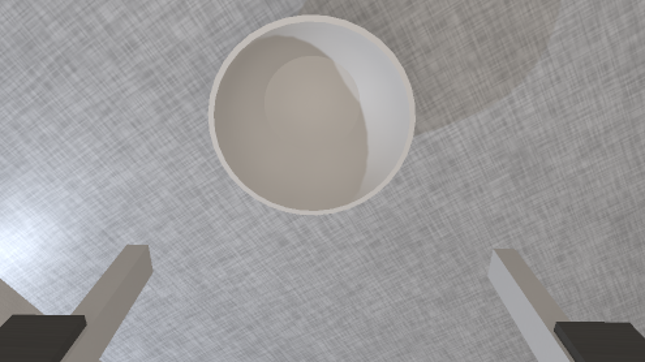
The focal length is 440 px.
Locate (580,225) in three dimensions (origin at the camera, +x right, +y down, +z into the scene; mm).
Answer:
(187, 33, 316)

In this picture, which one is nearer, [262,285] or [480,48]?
[480,48]

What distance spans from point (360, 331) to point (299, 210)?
15.5cm

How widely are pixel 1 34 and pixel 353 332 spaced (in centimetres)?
31.6

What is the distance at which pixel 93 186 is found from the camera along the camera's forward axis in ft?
0.970

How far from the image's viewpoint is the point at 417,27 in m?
0.256

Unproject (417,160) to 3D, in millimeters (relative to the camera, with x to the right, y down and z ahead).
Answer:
(63, -13, 292)

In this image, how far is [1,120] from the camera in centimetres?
27.4

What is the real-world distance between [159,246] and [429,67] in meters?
0.224

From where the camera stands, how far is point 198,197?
0.986 ft

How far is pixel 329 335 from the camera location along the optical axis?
35.9 centimetres

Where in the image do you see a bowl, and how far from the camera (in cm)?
(312, 115), 27.3 cm

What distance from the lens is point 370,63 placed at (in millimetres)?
246

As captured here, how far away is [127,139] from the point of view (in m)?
0.282

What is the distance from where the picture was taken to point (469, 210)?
1.013ft

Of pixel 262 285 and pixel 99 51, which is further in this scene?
pixel 262 285

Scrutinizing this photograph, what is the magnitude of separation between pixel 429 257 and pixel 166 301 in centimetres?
20.8
